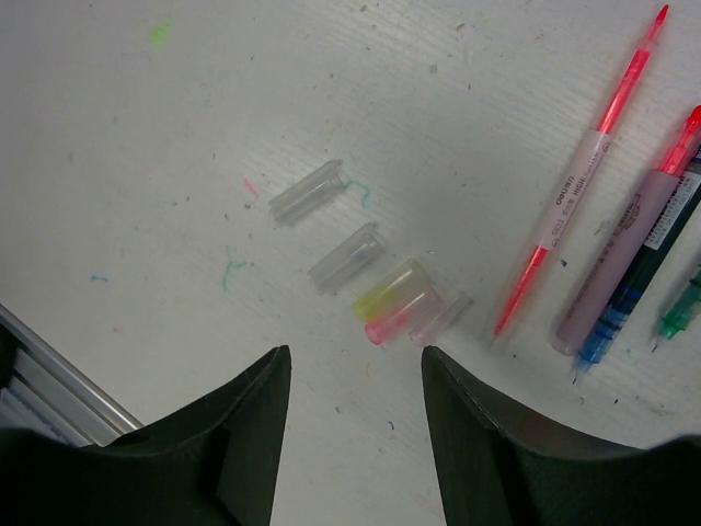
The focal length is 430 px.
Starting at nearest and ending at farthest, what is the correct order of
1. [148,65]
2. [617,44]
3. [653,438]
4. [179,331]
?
[617,44] < [653,438] < [148,65] < [179,331]

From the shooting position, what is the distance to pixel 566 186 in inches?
6.88

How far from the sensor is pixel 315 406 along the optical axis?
0.808 ft

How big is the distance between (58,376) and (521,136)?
14.06 inches

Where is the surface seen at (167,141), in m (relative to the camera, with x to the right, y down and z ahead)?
(-0.108, -0.072, 0.241)

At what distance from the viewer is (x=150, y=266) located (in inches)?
10.52

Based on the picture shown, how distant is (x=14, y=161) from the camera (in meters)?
0.290

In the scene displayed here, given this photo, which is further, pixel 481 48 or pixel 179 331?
pixel 179 331

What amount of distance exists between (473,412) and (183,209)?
214mm

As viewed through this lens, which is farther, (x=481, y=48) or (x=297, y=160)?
(x=297, y=160)

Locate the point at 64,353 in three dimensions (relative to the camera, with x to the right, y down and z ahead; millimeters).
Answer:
(-221, 63, 320)

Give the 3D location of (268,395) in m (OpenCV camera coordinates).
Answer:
(-0.023, 0.032, 0.109)

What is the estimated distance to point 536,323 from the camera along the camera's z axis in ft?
0.629

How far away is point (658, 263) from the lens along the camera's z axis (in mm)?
163

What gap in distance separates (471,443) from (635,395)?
0.469 feet

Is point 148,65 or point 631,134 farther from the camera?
point 148,65

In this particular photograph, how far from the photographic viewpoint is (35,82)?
0.267 m

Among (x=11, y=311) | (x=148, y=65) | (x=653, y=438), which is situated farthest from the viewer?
(x=11, y=311)

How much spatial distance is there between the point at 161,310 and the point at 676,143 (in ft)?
0.911

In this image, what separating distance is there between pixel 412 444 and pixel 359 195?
133 millimetres

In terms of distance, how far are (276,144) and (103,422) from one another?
0.249 m

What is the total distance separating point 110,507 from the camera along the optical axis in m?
0.047

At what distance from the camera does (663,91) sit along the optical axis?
0.156 metres
